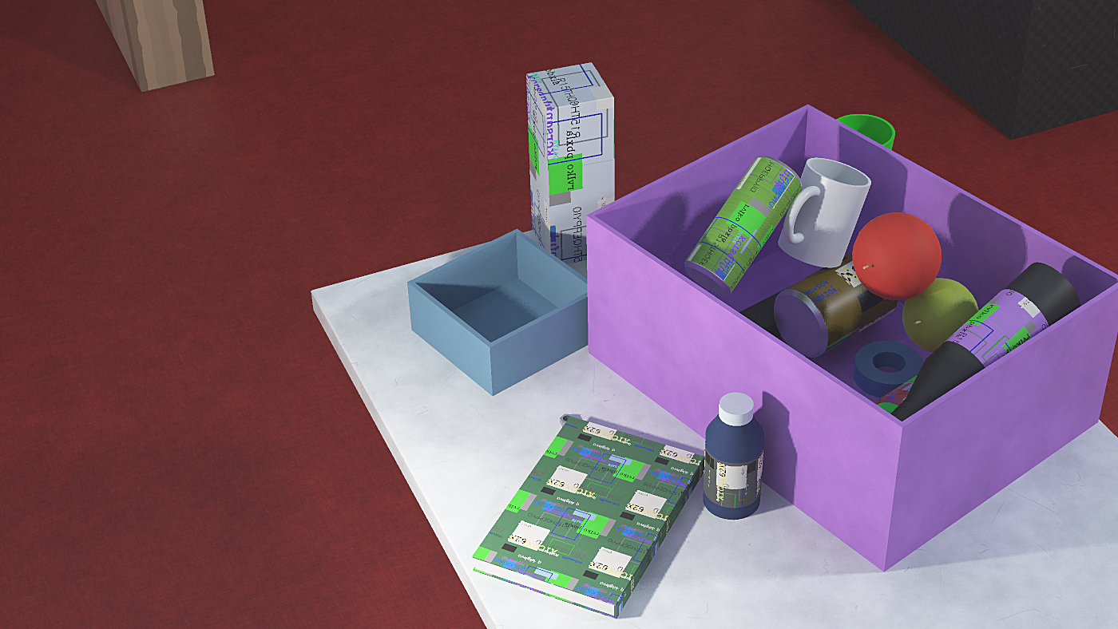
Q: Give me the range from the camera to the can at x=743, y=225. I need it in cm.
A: roughly 172 centimetres
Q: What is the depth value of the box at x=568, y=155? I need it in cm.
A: roughly 187 centimetres
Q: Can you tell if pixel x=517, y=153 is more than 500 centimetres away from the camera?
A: no
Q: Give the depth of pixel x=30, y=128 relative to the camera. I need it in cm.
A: roughly 351 centimetres
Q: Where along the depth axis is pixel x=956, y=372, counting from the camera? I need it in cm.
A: roughly 159 centimetres
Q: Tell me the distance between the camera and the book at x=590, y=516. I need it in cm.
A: roughly 163 centimetres
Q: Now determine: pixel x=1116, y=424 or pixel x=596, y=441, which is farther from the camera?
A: pixel x=1116, y=424
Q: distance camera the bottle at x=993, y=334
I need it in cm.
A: roughly 160 centimetres
